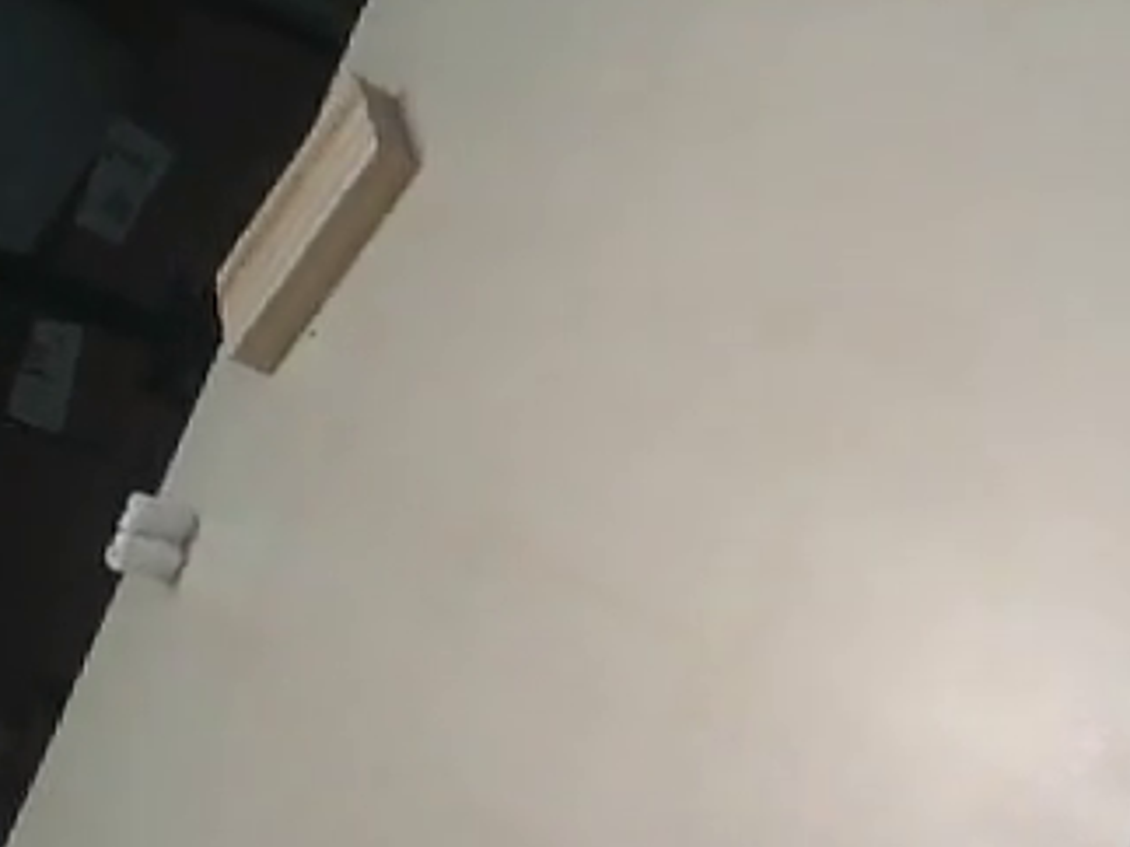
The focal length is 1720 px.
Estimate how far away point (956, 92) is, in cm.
42.5
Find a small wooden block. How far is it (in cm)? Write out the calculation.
Position in the image: (351, 169)
Edges: (236, 355), (392, 99)
Size in the image = √((392 − 236)² + (355 − 99)²) = 300 px
Physical size ≈ 11.8 cm
Depth = focal length × physical size ÷ size in the image = 1720 × 11.8 ÷ 300 = 67.7 cm
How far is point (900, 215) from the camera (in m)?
0.428
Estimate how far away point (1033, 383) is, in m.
0.378
